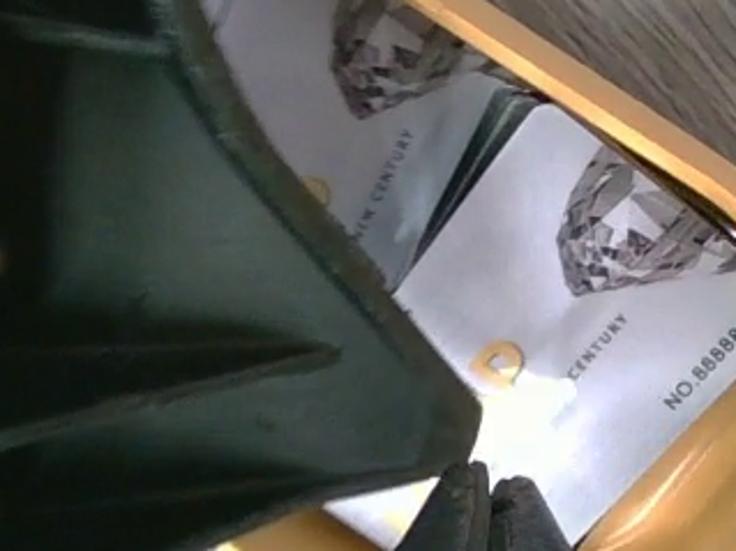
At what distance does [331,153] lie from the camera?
177 mm

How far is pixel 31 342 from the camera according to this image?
0.112m

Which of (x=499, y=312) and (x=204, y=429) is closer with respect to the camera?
(x=204, y=429)

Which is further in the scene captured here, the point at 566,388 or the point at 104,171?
the point at 566,388

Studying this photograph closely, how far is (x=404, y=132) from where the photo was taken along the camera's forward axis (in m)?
0.170

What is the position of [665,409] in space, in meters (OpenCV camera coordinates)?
(0.050, 0.022, 0.162)

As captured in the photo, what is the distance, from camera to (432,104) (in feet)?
0.546

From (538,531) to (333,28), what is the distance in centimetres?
9.4

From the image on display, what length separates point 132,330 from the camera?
117 millimetres

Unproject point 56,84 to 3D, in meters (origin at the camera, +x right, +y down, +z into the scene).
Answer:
(-0.029, -0.018, 0.103)

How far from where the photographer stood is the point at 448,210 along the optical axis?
6.66 inches

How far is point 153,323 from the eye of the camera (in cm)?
11.8

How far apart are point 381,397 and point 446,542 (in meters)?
0.033

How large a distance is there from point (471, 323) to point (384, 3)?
0.054 m

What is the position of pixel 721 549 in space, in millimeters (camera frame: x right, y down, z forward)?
(58, 45, 155)

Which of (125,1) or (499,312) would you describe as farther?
(499,312)

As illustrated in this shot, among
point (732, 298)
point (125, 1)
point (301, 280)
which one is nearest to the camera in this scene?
point (125, 1)

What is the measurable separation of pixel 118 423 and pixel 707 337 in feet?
0.293

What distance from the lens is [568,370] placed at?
16.9cm

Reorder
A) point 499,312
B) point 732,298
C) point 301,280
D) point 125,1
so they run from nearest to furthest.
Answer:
point 125,1 → point 301,280 → point 732,298 → point 499,312

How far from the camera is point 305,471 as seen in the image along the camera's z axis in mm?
137

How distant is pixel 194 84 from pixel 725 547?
0.360 ft

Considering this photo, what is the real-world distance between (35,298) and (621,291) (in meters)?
0.089
